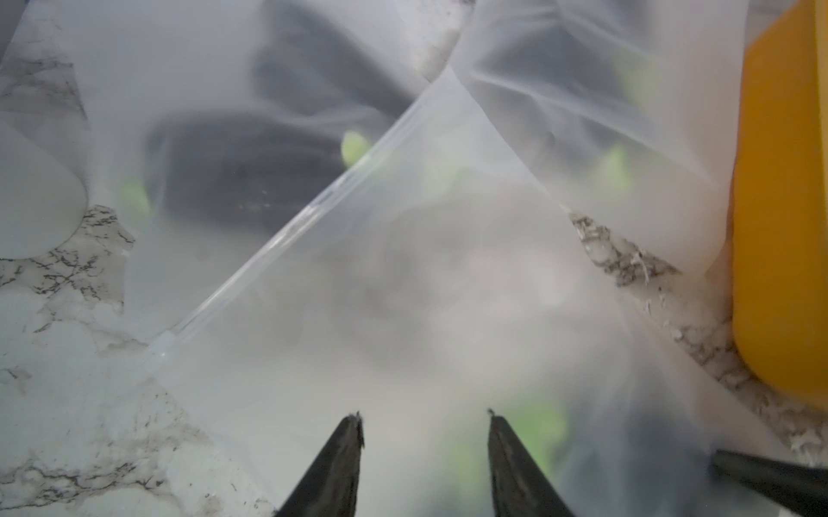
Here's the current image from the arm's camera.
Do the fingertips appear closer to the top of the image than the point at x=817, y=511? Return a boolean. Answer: True.
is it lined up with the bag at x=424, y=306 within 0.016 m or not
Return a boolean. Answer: false
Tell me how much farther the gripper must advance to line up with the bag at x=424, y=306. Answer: Approx. 11.0 cm.
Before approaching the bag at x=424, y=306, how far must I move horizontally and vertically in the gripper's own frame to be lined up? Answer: 0.4 cm right, then 3.2 cm down.
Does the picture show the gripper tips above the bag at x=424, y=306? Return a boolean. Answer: False.
